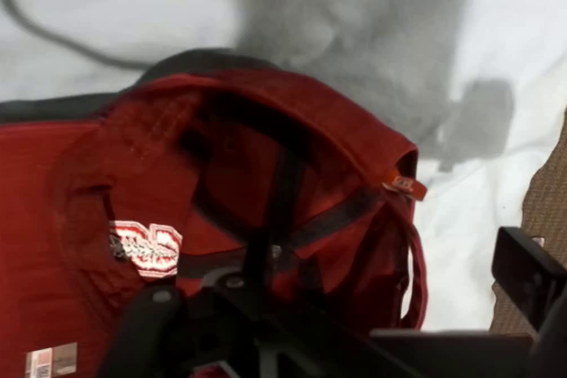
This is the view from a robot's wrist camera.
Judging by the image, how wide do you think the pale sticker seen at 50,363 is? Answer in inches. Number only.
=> 0.6
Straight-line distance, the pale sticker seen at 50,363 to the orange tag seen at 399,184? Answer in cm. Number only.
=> 21.0
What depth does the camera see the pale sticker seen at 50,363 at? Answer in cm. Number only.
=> 22.5
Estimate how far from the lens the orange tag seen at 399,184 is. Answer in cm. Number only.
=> 16.3
